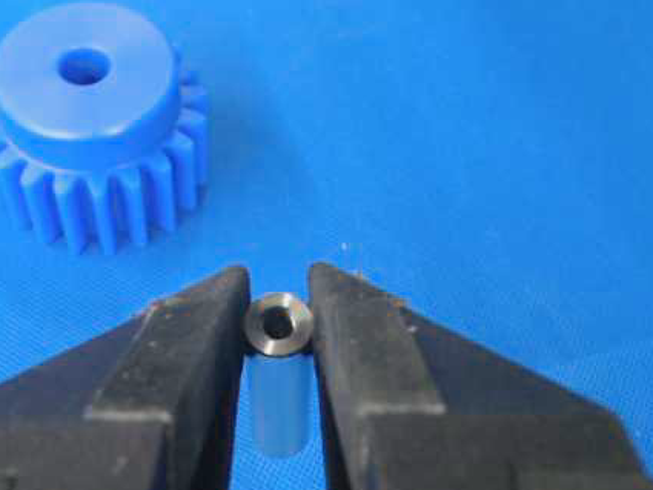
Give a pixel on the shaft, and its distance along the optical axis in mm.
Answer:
(278, 389), 144 mm

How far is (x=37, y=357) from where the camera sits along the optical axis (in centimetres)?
26.0

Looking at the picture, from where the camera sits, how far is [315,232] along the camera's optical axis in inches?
11.45

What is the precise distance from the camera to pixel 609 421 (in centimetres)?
9.3

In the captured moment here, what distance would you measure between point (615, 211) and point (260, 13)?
13.5cm

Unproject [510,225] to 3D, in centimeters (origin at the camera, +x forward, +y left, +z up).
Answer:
(29.7, -5.4, 0.6)

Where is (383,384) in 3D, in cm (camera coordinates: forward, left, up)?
(10.4, -0.6, -1.4)

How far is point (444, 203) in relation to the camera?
30.1 cm

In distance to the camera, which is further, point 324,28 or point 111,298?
point 324,28

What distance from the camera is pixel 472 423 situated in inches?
3.66

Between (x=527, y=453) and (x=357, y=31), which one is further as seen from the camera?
(x=357, y=31)

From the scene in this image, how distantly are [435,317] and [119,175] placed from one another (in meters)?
0.094

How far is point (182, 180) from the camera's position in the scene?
27.7 centimetres

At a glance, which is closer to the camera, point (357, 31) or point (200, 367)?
point (200, 367)

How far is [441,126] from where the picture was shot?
1.045 feet

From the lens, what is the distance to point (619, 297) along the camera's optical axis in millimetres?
285

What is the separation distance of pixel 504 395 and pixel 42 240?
20.5 centimetres

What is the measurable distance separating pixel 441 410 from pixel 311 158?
0.709 ft
